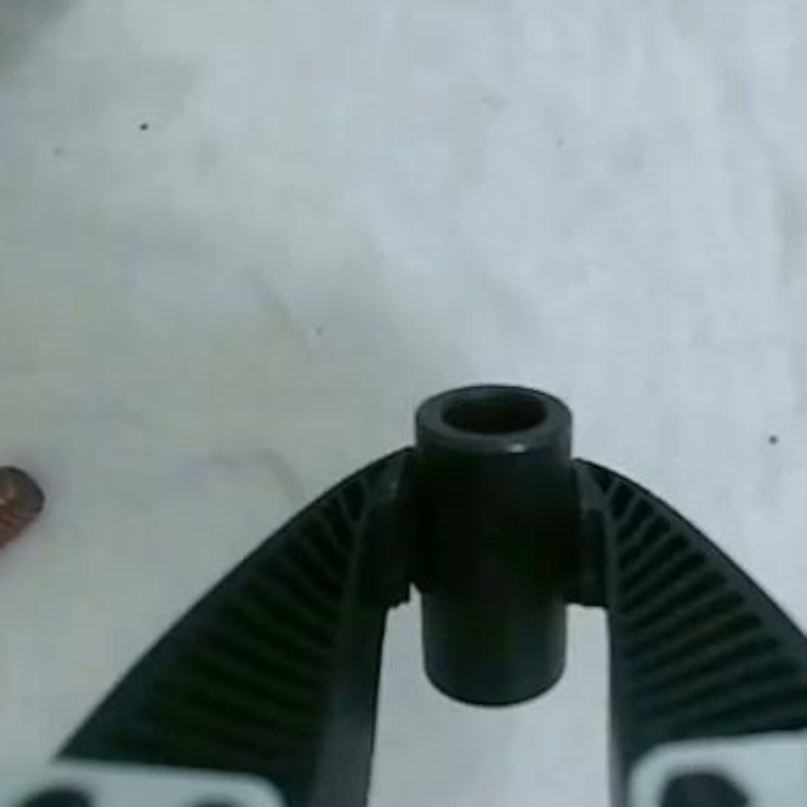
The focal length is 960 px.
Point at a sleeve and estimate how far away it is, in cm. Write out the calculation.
Pixel: (494, 547)
Edges: (491, 385), (504, 705)
Apparent span = sqrt((504 - 491)^2 + (705 - 385)^2) = 320 px
Physical span ≈ 4.1 cm
Depth = focal length * physical span / apparent span = 960 * 4.1 / 320 = 12.3 cm
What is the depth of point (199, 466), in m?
0.147
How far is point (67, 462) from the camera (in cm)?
14.6
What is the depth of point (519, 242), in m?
0.147
